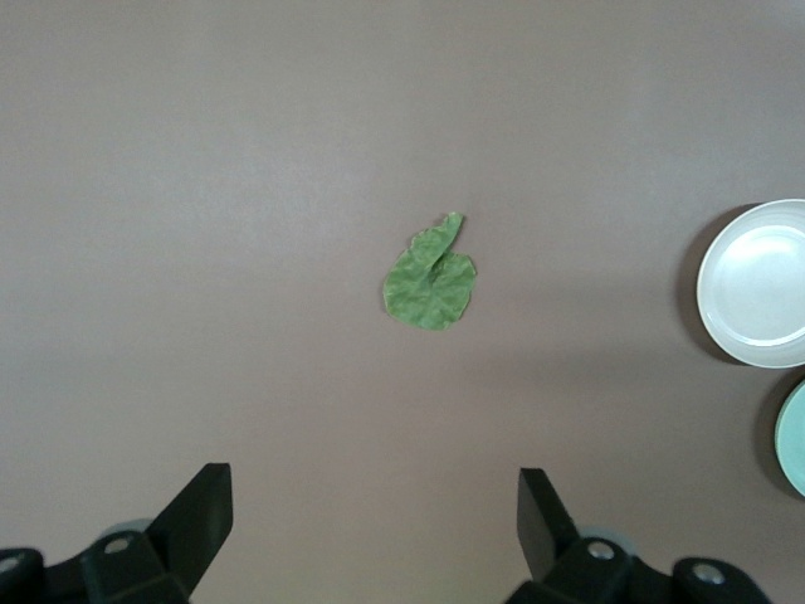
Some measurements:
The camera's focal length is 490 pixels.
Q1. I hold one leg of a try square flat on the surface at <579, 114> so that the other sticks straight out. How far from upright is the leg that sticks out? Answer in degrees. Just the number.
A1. 0

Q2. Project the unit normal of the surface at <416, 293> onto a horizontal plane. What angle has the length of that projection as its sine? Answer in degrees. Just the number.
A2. 2

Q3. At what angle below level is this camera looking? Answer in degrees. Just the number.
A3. 82

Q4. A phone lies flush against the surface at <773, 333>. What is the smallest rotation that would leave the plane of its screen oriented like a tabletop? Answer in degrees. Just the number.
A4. 2

